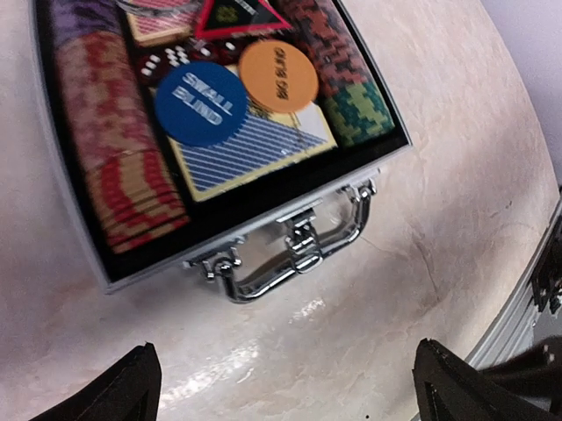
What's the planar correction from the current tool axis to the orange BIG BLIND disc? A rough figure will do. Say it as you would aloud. Left: zero centimetres; up: eight centimetres.
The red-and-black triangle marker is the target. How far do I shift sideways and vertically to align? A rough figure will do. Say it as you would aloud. Left: three centimetres; up: twelve centimetres.
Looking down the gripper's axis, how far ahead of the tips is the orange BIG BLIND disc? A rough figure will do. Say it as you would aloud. Twelve centimetres.
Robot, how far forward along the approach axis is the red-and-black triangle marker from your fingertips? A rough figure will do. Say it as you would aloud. Twelve centimetres.
